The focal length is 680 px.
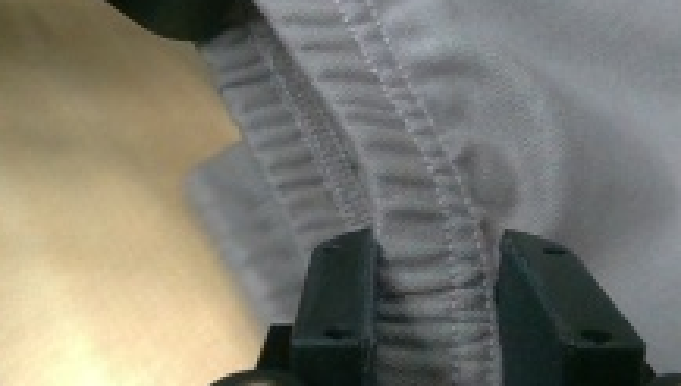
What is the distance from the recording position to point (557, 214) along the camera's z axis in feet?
0.416

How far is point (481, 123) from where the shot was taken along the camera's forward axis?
0.115 meters

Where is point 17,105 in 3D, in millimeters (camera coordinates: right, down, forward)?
(-92, -24, 200)

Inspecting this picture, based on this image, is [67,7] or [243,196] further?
[67,7]

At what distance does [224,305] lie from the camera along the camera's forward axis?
152mm

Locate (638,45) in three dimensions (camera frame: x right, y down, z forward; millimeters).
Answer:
(73, -36, 168)

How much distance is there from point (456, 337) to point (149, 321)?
0.267 ft

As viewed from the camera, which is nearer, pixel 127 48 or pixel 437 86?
pixel 437 86

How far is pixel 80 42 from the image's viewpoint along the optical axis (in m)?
0.212

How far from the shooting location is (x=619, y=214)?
0.145 m

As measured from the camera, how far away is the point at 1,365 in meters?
0.151

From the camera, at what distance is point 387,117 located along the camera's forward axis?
0.107 meters

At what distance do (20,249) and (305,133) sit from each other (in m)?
0.093

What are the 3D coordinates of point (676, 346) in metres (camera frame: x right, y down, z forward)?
(0.065, 0.030, 0.127)

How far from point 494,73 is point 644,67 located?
0.219ft

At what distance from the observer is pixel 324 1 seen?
0.386ft

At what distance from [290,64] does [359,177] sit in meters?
0.025

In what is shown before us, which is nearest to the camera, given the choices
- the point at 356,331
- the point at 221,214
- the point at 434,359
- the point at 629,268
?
the point at 356,331

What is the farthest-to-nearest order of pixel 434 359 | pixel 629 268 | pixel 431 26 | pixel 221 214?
pixel 221 214, pixel 629 268, pixel 431 26, pixel 434 359

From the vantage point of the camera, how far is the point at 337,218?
0.376ft

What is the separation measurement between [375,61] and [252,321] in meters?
0.066

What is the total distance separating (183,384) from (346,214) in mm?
59

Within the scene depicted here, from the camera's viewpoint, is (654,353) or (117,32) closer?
(654,353)
